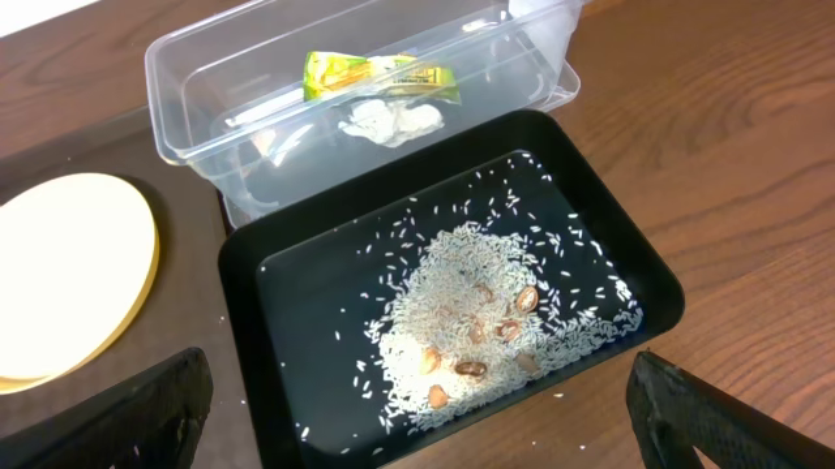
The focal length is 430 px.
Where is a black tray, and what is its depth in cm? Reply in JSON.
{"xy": [288, 297], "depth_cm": 32.0}
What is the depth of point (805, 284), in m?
0.277
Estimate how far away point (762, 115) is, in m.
0.335
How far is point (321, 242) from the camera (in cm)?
33.6
